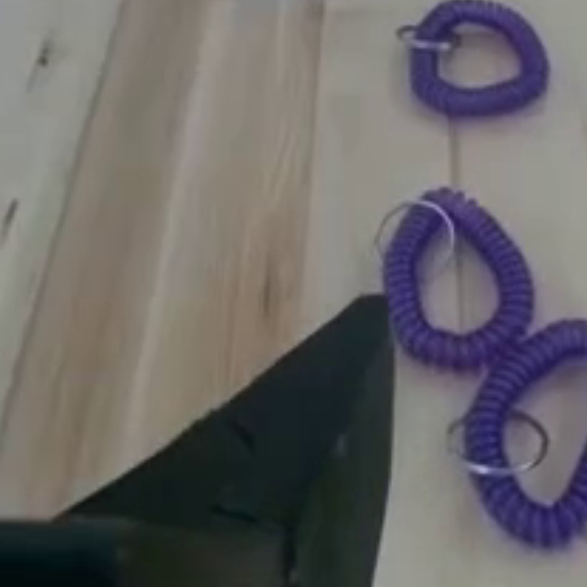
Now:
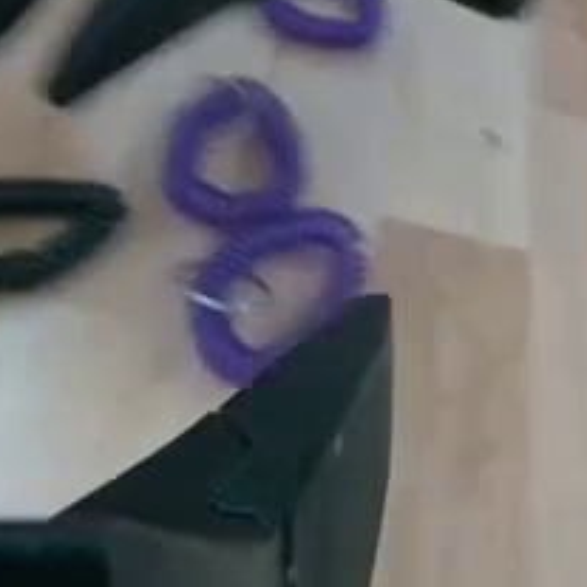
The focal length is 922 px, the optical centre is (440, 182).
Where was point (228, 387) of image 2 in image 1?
[535, 553]
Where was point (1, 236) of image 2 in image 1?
hidden
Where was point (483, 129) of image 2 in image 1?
out of view
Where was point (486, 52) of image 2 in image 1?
out of view
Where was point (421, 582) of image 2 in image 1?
out of view
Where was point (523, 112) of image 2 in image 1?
out of view
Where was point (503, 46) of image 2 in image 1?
out of view
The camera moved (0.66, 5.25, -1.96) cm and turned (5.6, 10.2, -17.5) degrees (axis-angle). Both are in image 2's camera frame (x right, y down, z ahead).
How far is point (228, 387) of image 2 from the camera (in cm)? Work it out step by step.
In image 1: (535, 553)
Lens distortion: small
Corrected for the turn = (535, 553) rotated by (-5.6, -10.2, 17.5) degrees = (237, 652)
Parallax in y = 652 − 387 = 265 px
Pixels from centre = 652 − 182 = 470 px
Depth = (focal length × move down − pixels from centre × move ahead) / parallax = (922 × 5.25 − 470 × (-1.96)) / 265 = (4840.5 − (-921.2)) / 265 = 5761.7 / 265 = 21.7 cm
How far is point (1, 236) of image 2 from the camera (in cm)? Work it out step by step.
In image 1: hidden, so can't triangulate
Estimated depth ≈ 22.7 cm
